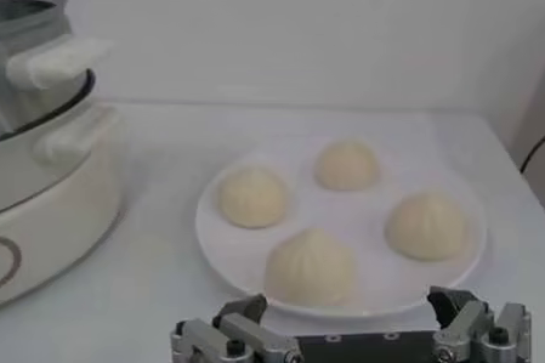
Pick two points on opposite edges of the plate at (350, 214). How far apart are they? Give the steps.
Physical size: about 30.7 cm
Edges: (195, 222), (485, 234)
Size in pixels = sqrt((485 - 195)^2 + (234 - 222)^2) = 290 px
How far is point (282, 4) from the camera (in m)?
0.63
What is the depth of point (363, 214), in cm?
49.2
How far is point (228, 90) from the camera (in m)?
0.72
